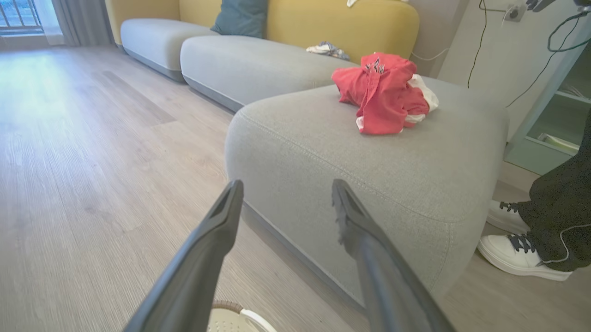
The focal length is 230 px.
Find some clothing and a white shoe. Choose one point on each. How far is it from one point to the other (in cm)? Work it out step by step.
Clothing: at (374, 85), depth: about 42.6 cm
White shoe: at (508, 250), depth: about 64.9 cm
Offset across the image: about 64.6 cm
Depth offset = 64.9 - 42.6 = 22.3 cm
Distance = sqrt(offset across the image^2 + depth offset^2) = sqrt(64.6^2 + 22.3^2) = 68.3 cm
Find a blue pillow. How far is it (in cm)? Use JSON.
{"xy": [241, 20], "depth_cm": 157.6}
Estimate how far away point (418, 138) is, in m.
0.436
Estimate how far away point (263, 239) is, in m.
0.637
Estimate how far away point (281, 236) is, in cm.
54.7
